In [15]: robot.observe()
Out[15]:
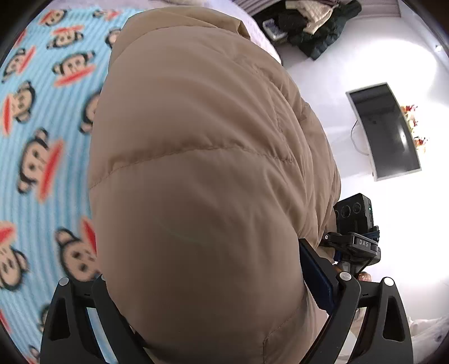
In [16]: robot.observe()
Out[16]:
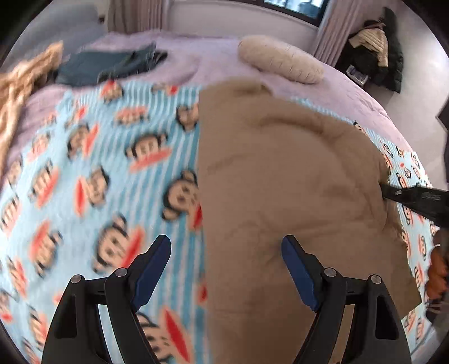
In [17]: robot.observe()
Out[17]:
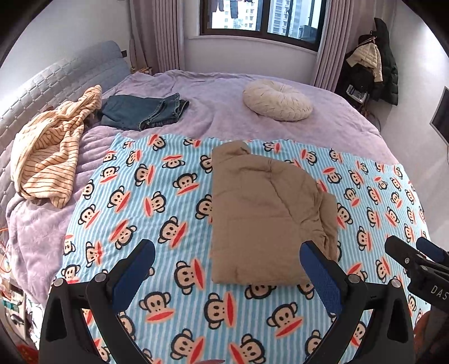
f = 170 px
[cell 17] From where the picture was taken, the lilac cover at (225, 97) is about 0.88 m away.
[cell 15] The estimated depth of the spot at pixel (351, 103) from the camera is 0.91 m.
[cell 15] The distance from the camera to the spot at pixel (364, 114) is 0.84 m.
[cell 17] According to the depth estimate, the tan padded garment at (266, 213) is 0.34 m from the camera.
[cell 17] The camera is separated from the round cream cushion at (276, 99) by 0.67 m.
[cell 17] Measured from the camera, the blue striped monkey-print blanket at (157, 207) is 0.45 m away.
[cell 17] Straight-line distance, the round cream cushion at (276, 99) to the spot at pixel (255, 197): 0.55 m.
